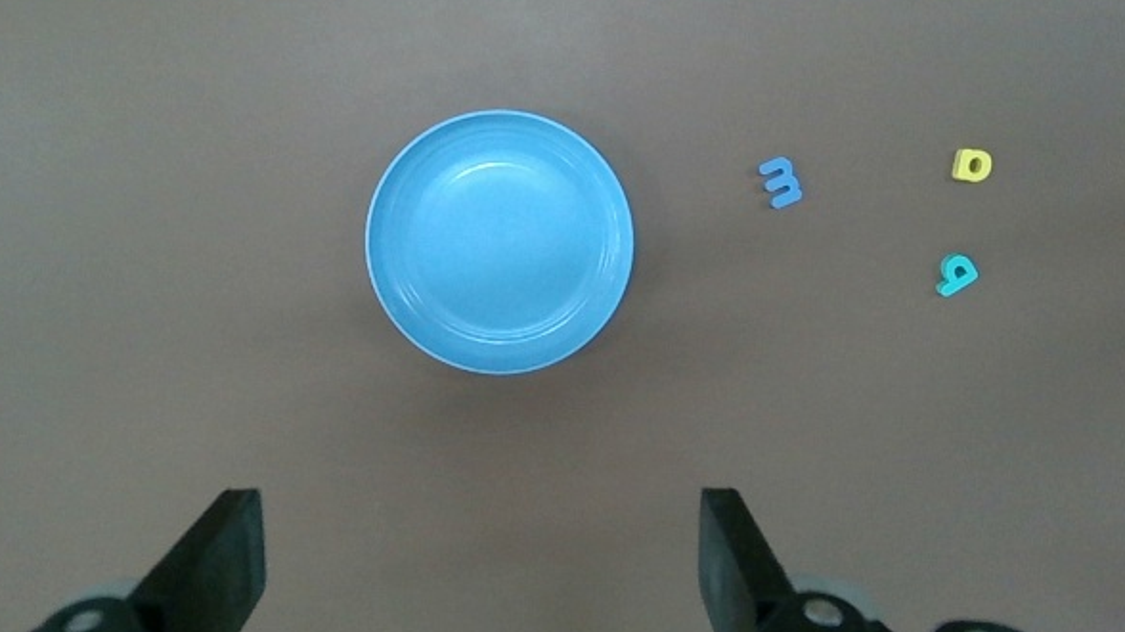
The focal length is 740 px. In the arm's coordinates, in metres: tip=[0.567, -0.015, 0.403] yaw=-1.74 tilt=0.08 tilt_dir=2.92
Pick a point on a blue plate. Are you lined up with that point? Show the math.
Blue plate: at (500, 236)
Spot straight below the gripper: (519, 219)
Gap right in the picture: about -0.015 m
Gap up in the picture: about -0.013 m
Picture right, in the arm's axes = (cos(yaw), sin(yaw)) = (cos(-1.74), sin(-1.74)) = (-0.168, -0.986)
Picture up, in the arm's axes = (-sin(yaw), cos(yaw)) = (0.986, -0.168)
Move = gap right * picture right + gap up * picture up = -0.015 * (-0.168, -0.986) + (-0.013) * (0.986, -0.168) = (-0.010, 0.017) m
Target = tip + move = (0.567, -0.015) + (-0.010, 0.017) = (0.557, 0.002) m
Length of the move = sqrt((-0.010)^2 + 0.017^2) = 0.01972 m
Lined up (within 0.02 m)? 0.01972 < 0.02, so yes
